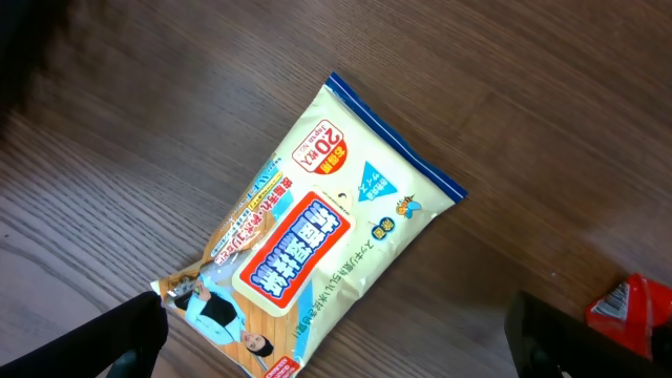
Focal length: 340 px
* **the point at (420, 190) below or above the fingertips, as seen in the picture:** above
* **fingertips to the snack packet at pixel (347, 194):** 162 millimetres
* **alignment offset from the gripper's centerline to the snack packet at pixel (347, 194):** 8 millimetres right; 43 millimetres down
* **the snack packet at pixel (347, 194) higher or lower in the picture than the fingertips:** higher
